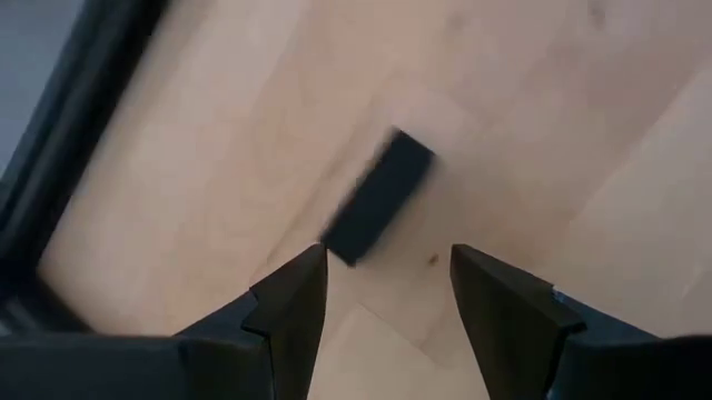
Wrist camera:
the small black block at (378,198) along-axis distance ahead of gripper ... 1.6in.
